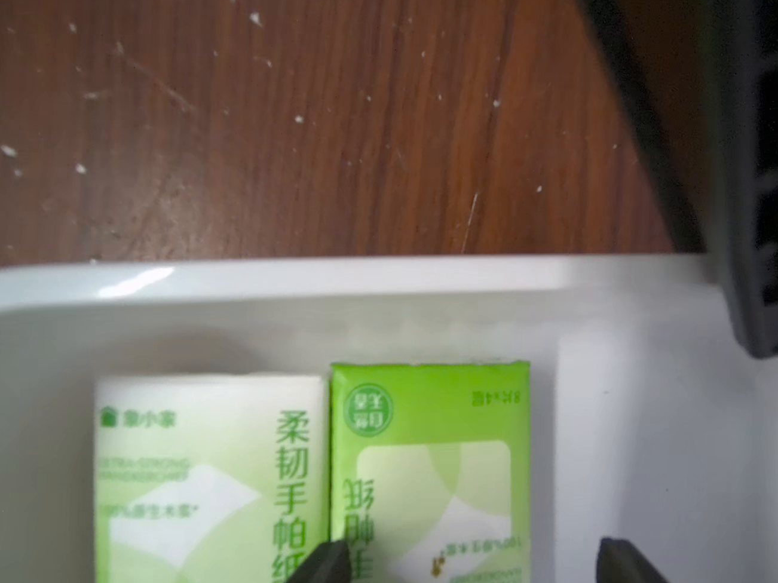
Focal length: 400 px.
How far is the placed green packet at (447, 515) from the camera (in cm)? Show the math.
True span ≈ 4.8 cm
Endpoints: (330, 516), (529, 515)
Span in pixels = sqrt((529 - 330)^2 + (516 - 515)^2) = 199 px
Distance from the camera = focal length * true span / span in pixels = 400 * 4.8 / 199 = 9.6 cm
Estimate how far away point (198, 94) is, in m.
0.122
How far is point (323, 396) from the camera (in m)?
0.091
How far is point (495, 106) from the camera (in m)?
0.139
